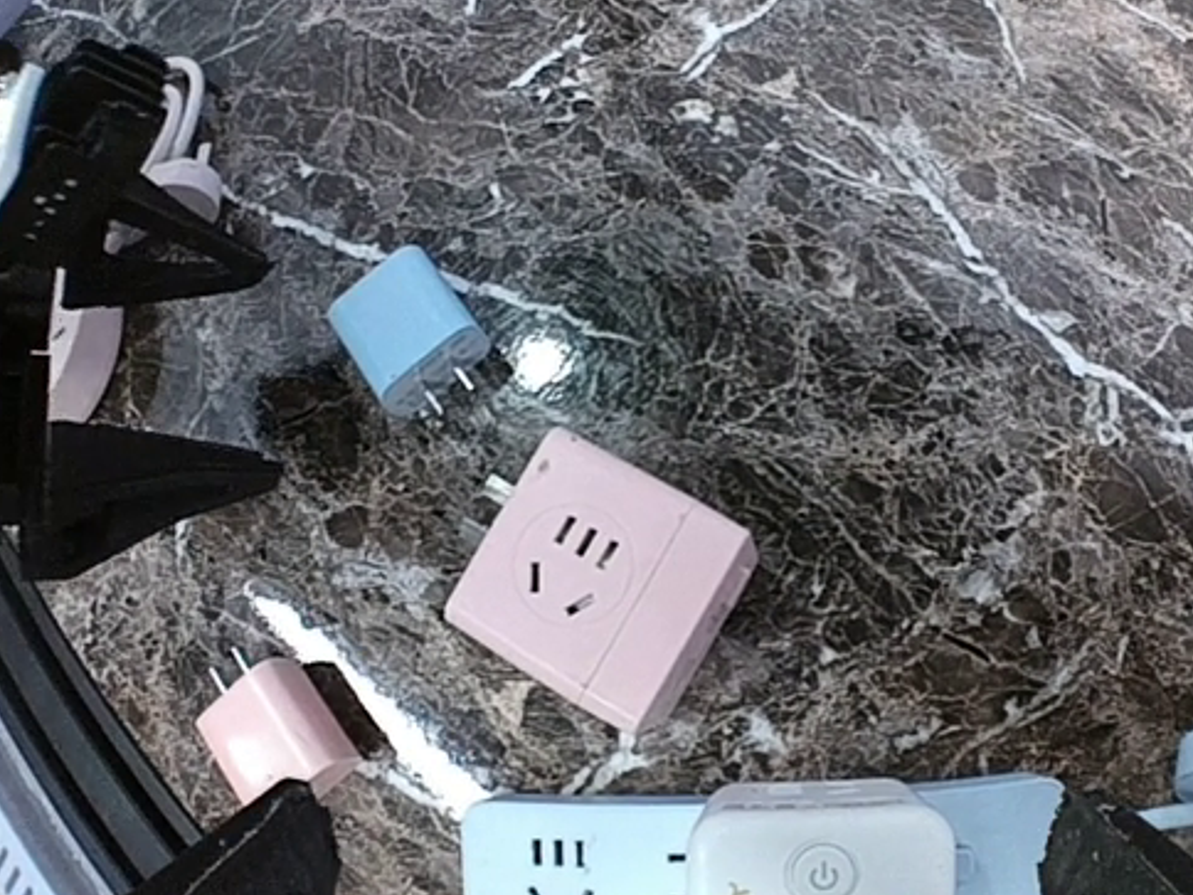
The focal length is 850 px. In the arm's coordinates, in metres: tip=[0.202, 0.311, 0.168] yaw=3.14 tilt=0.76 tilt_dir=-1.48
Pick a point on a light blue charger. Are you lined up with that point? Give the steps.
Light blue charger: at (403, 321)
Where the gripper would land if lowered straight down: (741, 748)
Gap right in the image ≈ -0.109 m
Gap up in the image ≈ 0.135 m
Image right, in the arm's axes = (cos(yaw), sin(yaw)) = (cos(3.14), sin(3.14)) = (-1.000, 0.002)
Image up, in the arm's axes = (-sin(yaw), cos(yaw)) = (-0.002, -1.000)
Move = gap right · image right + gap up · image up = -0.109 · (-1.000, 0.002) + 0.135 · (-0.002, -1.000) = (0.109, -0.135) m
Goal = tip + move = (0.202, 0.311) + (0.109, -0.135) = (0.311, 0.176) m
Length of the move = √(0.109² + (-0.135)²) = 0.174 m
Lined up (within 0.02 m)? 0.174 ≥ 0.02, so no
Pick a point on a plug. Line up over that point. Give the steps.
Plug: at (605, 580)
Where the gripper would land if lowered straight down: (741, 748)
Gap right in the image ≈ -0.031 m
Gap up in the image ≈ 0.046 m
Image right, in the arm's axes = (cos(yaw), sin(yaw)) = (cos(3.14), sin(3.14)) = (-1.000, 0.002)
Image up, in the arm's axes = (-sin(yaw), cos(yaw)) = (-0.002, -1.000)
Move = gap right · image right + gap up · image up = -0.031 · (-1.000, 0.002) + 0.046 · (-0.002, -1.000) = (0.031, -0.046) m
Goal = tip + move = (0.202, 0.311) + (0.031, -0.046) = (0.233, 0.265) m
Length of the move = √(0.031² + (-0.046)²) = 0.055 m
Lined up to begin with (within 0.02 m)? 0.055 ≥ 0.02, so no
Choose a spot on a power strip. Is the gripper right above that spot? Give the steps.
Power strip: at (573, 871)
Where the gripper would land if lowered straight down: (741, 748)
Gap right in the image ≈ -0.047 m
Gap up in the image ≈ -0.034 m
Image right, in the arm's axes = (cos(yaw), sin(yaw)) = (cos(3.14), sin(3.14)) = (-1.000, 0.002)
Image up, in the arm's axes = (-sin(yaw), cos(yaw)) = (-0.002, -1.000)
Move = gap right · image right + gap up · image up = -0.047 · (-1.000, 0.002) + (-0.034) · (-0.002, -1.000) = (0.047, 0.034) m
Goal = tip + move = (0.202, 0.311) + (0.047, 0.034) = (0.249, 0.345) m
Length of the move = √(0.047² + 0.034²) = 0.058 m
Lined up (within 0.02 m)? 0.058 ≥ 0.02, so no
